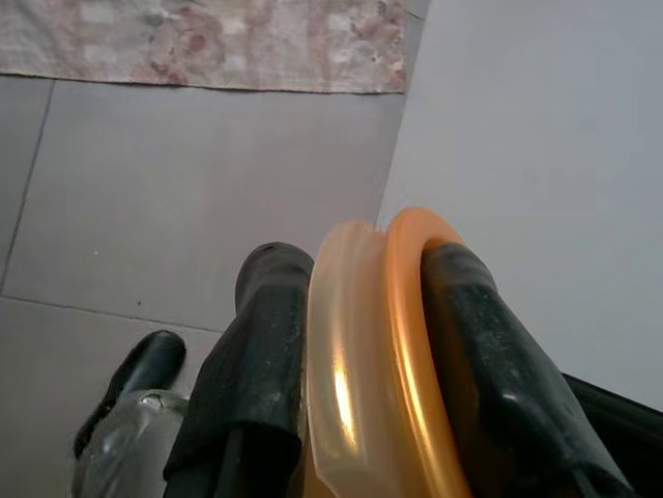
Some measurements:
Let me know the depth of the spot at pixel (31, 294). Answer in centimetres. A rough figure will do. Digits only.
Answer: 57
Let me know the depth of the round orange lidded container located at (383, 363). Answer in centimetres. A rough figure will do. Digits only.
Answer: 6
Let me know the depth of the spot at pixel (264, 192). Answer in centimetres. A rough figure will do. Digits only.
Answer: 66
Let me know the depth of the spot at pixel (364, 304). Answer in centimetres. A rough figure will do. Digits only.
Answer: 7
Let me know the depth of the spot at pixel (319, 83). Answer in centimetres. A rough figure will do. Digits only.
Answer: 67
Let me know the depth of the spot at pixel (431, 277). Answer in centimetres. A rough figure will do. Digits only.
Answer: 7
